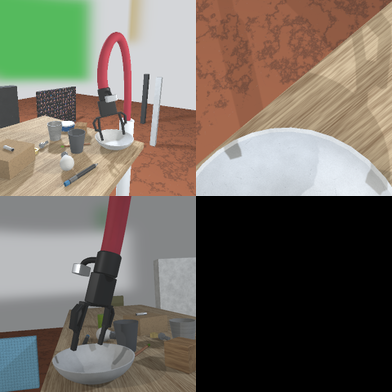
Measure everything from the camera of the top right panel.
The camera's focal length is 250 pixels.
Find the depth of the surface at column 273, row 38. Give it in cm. 115
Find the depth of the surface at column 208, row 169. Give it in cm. 18
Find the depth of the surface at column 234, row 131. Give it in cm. 106
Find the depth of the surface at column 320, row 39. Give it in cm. 110
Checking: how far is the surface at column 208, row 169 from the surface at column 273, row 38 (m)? 1.02
